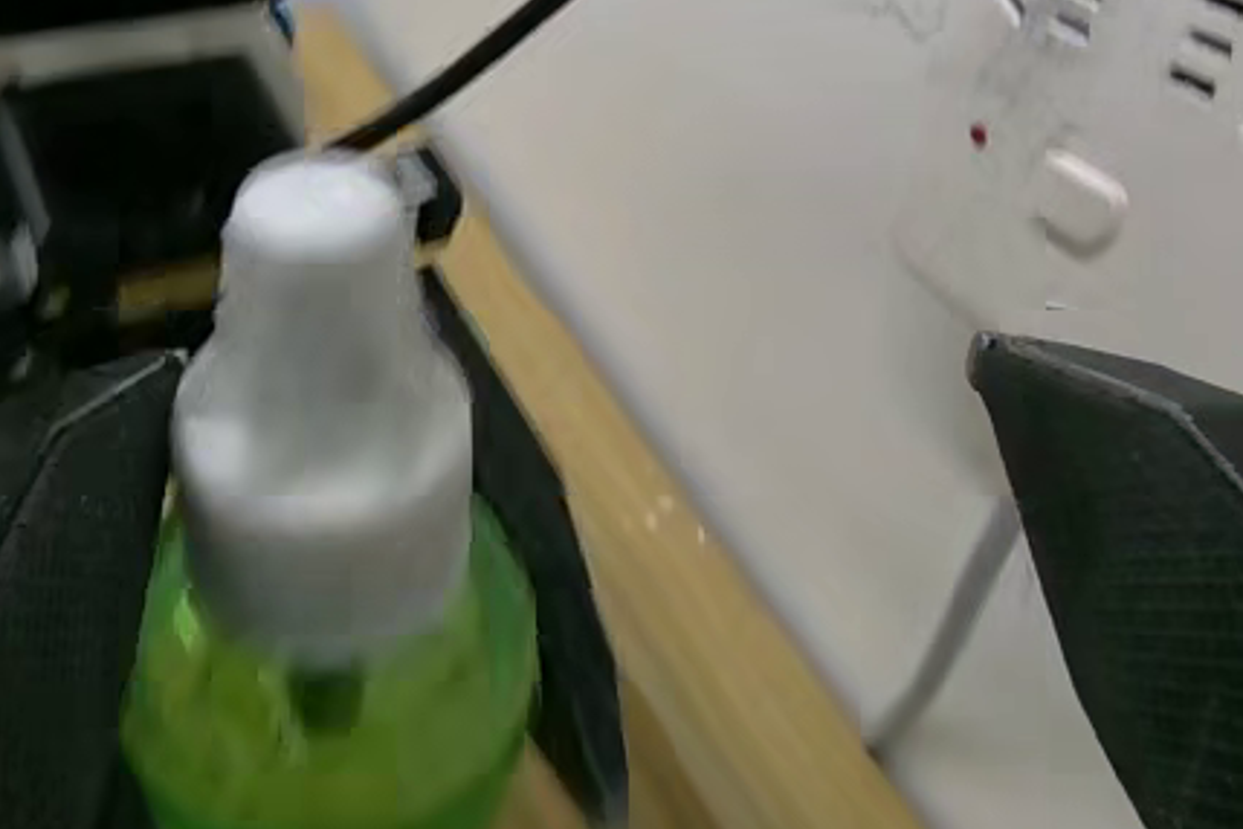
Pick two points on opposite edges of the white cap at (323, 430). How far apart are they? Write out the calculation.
True span ≈ 4.4 cm
Endpoints: (323, 155), (323, 662)
Apparent span = 662 - 155 = 507 px
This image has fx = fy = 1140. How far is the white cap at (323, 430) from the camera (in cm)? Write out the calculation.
Depth = focal length · true span / apparent span = 1140 · 4.4 / 507 = 9.9 cm
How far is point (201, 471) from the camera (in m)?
0.09
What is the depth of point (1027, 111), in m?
0.22
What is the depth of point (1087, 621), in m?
0.08
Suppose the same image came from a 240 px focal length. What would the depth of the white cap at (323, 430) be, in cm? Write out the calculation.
Depth = focal length · true span / apparent span = 240 · 4.4 / 507 = 2.1 cm
